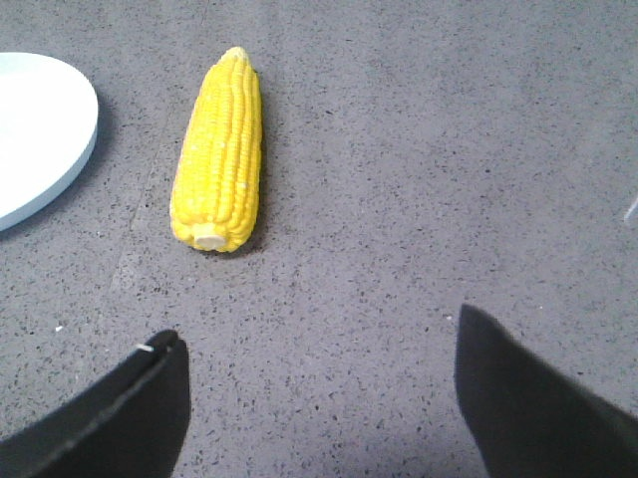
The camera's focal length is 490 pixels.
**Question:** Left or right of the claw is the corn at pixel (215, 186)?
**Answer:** Left, no doubt.

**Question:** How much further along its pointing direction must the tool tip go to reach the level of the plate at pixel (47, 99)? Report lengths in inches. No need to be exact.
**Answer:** Still 12 in.

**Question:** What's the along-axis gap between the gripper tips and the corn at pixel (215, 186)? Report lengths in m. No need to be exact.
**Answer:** Around 0.18 m forward.

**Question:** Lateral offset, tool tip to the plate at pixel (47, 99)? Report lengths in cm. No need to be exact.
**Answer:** It's 22 cm left.

